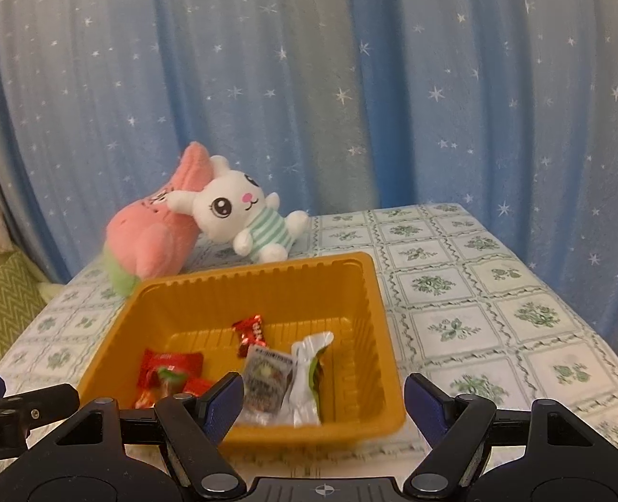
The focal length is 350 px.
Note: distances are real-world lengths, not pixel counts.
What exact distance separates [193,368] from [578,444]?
0.330 metres

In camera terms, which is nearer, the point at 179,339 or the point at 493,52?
the point at 179,339

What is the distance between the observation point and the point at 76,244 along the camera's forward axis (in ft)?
3.661

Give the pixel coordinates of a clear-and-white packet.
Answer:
(309, 374)

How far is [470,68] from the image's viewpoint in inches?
22.03

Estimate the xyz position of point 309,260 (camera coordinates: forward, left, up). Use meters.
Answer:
(0.375, -0.001, -0.010)

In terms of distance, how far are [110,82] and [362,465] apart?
978mm

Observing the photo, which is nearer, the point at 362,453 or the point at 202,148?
the point at 362,453

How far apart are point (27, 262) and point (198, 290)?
1194 millimetres

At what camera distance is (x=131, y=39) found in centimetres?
70.6

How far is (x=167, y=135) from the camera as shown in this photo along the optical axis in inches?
32.62

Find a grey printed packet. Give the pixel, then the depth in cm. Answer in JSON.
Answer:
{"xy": [268, 377], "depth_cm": 29.0}

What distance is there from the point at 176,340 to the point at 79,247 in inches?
39.61

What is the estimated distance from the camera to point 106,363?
0.945ft

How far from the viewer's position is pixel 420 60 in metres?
0.601

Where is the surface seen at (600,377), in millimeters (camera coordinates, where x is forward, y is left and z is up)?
(238, -275, -110)

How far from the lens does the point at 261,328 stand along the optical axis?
1.238ft

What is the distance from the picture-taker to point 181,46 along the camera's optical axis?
737 millimetres
